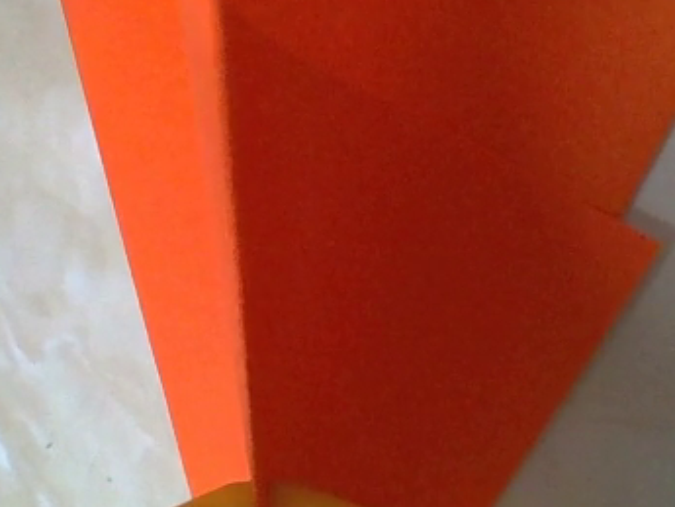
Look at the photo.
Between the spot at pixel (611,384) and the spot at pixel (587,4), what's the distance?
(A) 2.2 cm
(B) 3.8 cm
B
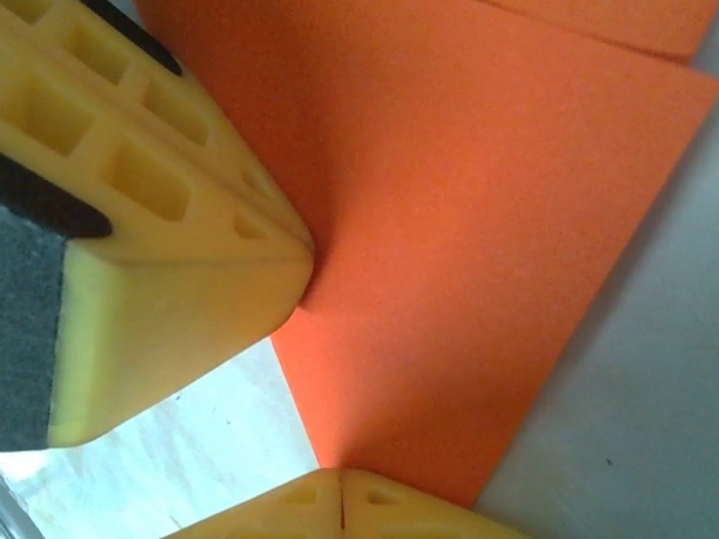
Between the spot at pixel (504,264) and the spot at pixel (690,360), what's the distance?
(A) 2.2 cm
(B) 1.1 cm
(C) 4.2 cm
A
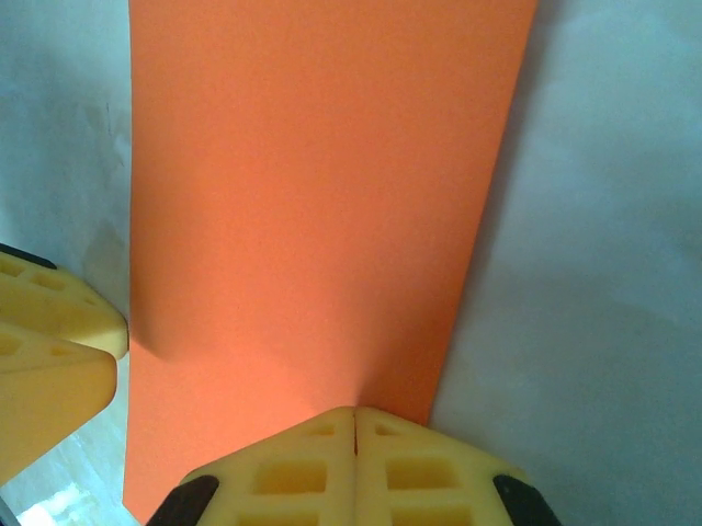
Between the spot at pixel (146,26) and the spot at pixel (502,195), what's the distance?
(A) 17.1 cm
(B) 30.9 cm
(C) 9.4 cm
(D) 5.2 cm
C
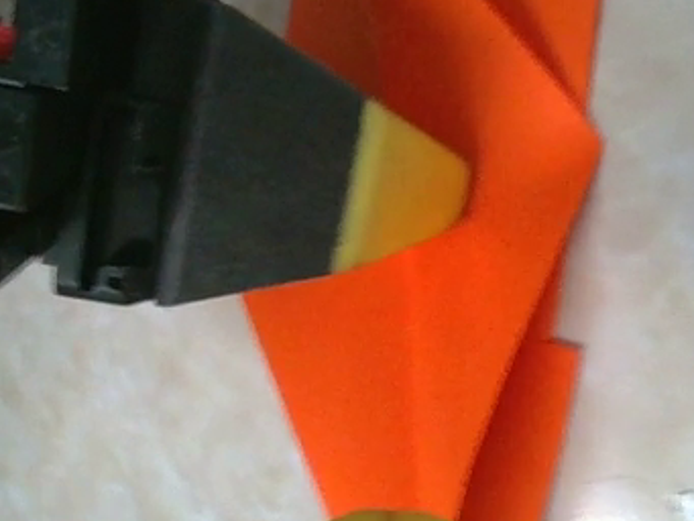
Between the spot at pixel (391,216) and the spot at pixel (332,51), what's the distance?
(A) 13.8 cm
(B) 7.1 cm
B
